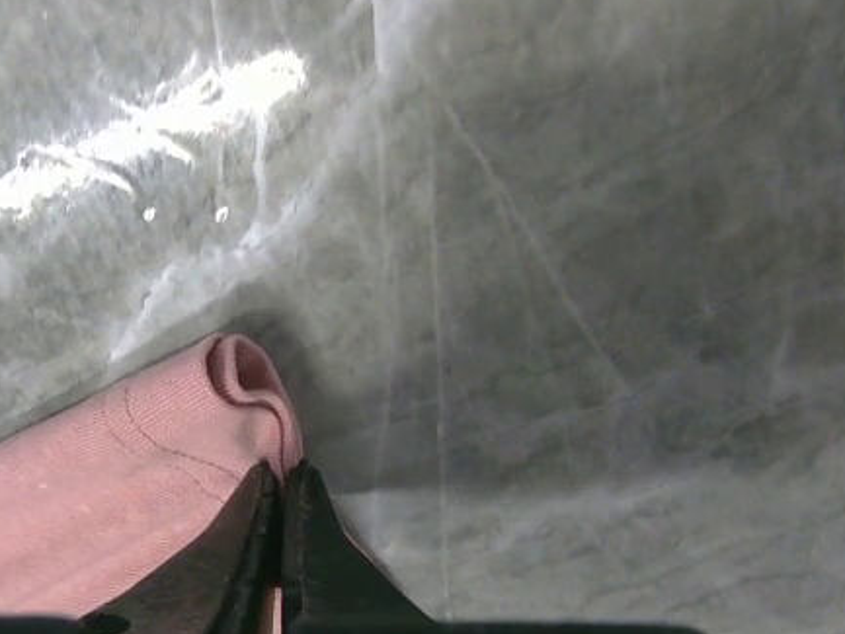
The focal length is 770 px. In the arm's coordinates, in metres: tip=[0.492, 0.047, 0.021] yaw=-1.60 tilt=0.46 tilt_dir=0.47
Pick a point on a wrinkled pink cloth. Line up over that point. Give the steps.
Wrinkled pink cloth: pixel (43, 525)
Where the gripper would land: (291, 473)
Gap right in the image ≈ -0.056 m
Gap up in the image ≈ -0.020 m
Image right, in the arm's axes = (cos(yaw), sin(yaw)) = (cos(-1.60), sin(-1.60)) = (-0.029, -1.000)
Image up, in the arm's axes = (-sin(yaw), cos(yaw)) = (1.000, -0.029)
Move = gap right × image right + gap up × image up = -0.056 × (-0.029, -1.000) + (-0.020) × (1.000, -0.029) = (-0.018, 0.057) m
New position = tip + move = (0.492, 0.047) + (-0.018, 0.057) = (0.474, 0.104) m
Distance to move = √((-0.018)² + 0.057²) = 0.060 m
Lined up to begin with (within 0.02 m)? 0.060 ≥ 0.02, so no
